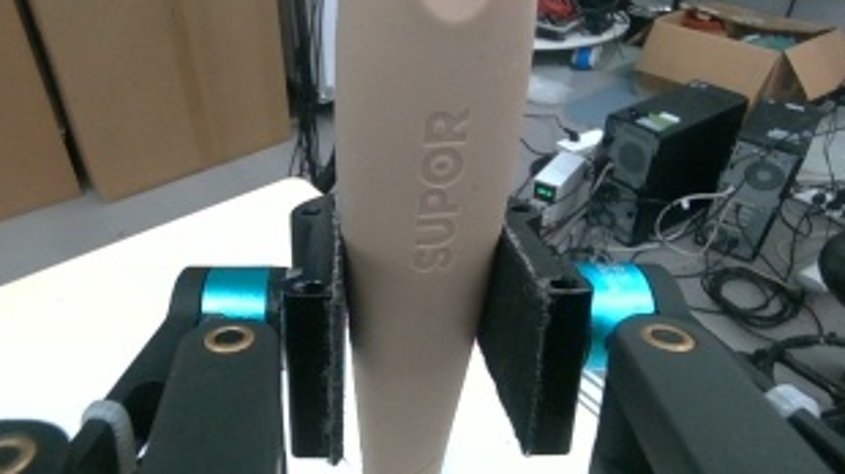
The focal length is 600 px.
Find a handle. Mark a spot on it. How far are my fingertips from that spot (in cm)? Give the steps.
Where the fingertips would meet: pixel (395, 254), depth ≈ 11.2 cm
Handle: pixel (426, 235), depth ≈ 8.3 cm
Ahead = object depth − fingertip depth = 8.3 − 11.2 = -2.9 cm
Right of the fingertips ≈ 0.2 cm
Down from the fingertips ≈ -0.4 cm
Total distance = √(ahead² + right² + down²) = √((-2.9)² + 0.2² + (-0.4)²) = 2.9 cm
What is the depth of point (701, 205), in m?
1.590
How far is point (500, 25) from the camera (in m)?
0.069
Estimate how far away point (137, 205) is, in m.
1.986
